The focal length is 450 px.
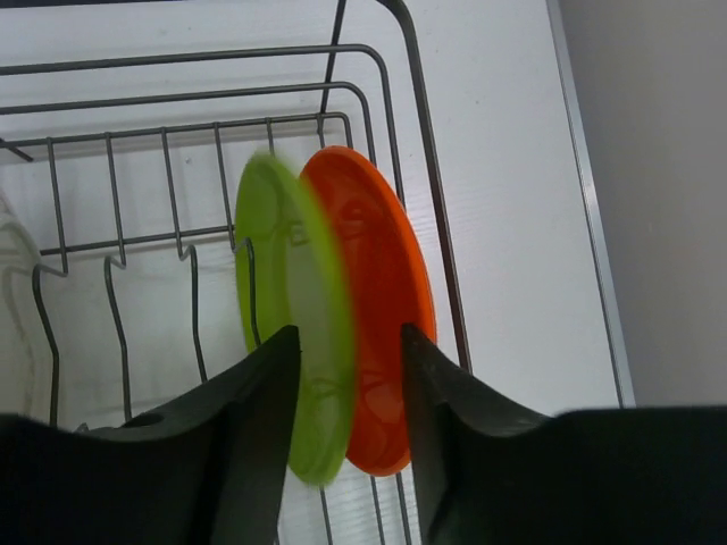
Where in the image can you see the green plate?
(285, 317)

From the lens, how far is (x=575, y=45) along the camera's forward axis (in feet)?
1.149

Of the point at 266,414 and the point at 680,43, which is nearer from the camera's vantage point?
the point at 266,414

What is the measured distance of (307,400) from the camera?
0.169 metres

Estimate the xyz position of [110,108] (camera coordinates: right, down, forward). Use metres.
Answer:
(-0.156, -0.102, 0.271)

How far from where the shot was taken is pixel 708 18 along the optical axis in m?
0.263

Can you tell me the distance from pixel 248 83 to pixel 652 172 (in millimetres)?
282

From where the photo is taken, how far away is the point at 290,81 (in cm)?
29.0

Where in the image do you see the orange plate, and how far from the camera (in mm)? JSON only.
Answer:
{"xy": [387, 295], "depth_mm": 167}

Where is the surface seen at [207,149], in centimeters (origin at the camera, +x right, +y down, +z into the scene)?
(-9.9, -7.9, 27.9)

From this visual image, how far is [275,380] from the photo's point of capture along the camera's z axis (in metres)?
0.109

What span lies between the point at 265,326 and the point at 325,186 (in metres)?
0.068

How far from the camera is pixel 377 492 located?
0.287 metres

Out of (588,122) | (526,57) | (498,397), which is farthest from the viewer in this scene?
(588,122)

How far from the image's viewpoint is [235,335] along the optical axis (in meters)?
0.276

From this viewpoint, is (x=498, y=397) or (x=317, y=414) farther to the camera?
(x=317, y=414)

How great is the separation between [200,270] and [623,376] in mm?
306

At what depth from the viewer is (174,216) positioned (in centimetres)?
27.3

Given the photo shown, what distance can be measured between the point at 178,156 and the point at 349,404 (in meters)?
0.205
